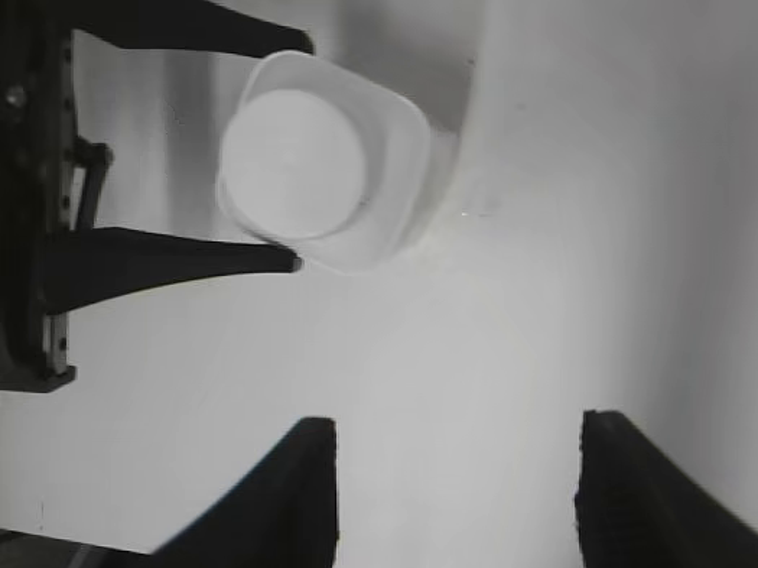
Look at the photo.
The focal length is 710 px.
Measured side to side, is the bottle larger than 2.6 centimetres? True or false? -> True
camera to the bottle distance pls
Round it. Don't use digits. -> Twenty centimetres
